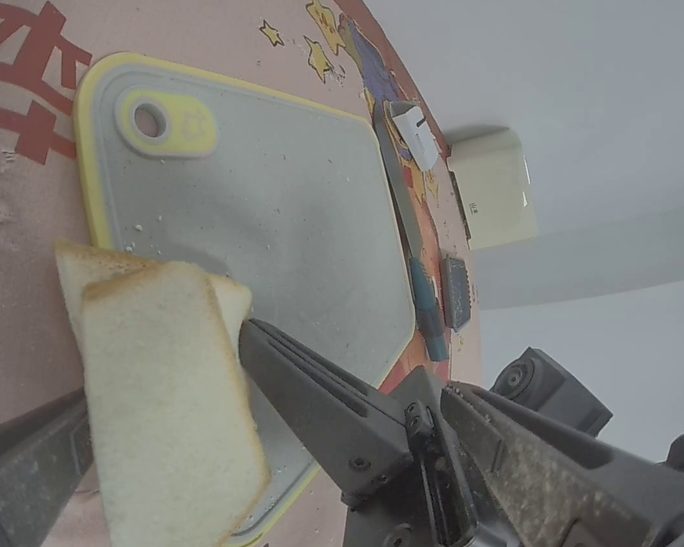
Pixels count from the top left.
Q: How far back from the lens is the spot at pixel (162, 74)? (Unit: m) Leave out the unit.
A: 0.102
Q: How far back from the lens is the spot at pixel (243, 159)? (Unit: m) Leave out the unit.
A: 0.141
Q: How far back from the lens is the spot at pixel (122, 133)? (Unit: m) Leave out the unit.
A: 0.089
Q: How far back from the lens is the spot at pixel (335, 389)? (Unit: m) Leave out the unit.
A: 0.106
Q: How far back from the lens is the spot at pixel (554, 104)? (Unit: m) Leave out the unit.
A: 0.589
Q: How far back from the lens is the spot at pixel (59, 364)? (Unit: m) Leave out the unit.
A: 0.073
